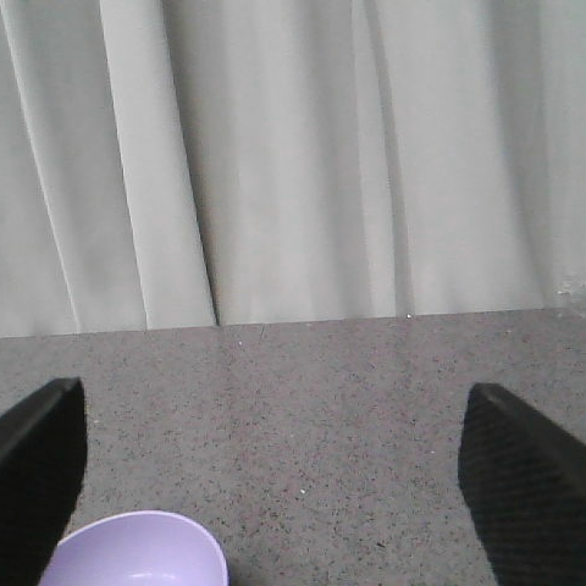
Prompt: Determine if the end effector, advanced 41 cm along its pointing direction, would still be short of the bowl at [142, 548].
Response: nope

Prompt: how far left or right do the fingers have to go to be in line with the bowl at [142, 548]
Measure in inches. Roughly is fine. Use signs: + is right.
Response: -4

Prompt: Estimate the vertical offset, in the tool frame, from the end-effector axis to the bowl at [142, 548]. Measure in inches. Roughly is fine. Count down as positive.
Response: 10

